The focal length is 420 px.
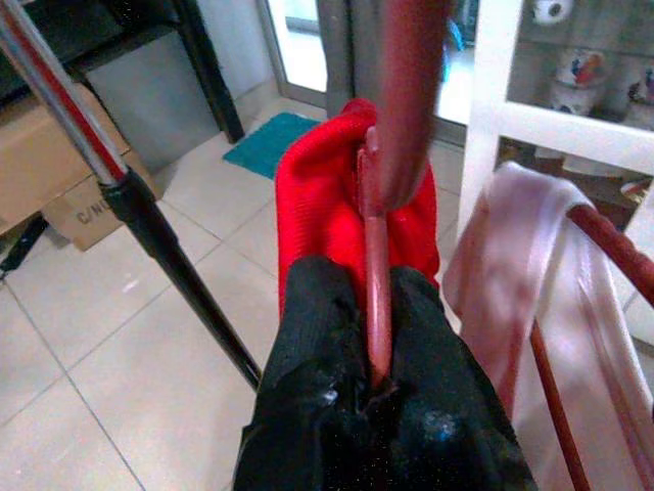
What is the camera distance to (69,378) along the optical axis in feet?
3.407

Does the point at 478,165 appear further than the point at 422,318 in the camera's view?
Yes

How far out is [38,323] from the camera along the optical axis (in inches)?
46.98

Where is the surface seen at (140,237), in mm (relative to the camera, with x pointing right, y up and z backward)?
(-143, 4, -316)

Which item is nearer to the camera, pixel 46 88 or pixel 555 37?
pixel 46 88

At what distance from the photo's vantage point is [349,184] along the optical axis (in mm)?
111

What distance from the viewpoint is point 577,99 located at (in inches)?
28.12

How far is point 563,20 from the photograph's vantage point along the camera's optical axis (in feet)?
1.931

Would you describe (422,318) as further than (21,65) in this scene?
No

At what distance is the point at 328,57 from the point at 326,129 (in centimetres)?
110.7

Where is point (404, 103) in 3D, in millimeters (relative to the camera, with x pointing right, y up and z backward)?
(12, 23, -68)

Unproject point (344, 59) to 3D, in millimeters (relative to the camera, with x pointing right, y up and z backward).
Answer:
(43, 483, -1094)

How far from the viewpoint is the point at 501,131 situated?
0.691 metres

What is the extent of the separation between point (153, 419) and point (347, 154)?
98.7 centimetres

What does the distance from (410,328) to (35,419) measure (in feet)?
4.047

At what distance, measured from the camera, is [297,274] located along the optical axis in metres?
0.085

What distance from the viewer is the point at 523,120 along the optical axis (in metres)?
0.654

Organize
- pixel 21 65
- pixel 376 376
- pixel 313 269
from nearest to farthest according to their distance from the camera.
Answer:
pixel 376 376, pixel 313 269, pixel 21 65

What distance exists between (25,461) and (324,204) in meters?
1.171

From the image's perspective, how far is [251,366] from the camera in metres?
0.488

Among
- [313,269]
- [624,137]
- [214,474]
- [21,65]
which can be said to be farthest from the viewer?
[214,474]

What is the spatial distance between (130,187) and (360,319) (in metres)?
0.267

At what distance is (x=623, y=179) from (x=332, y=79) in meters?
0.760
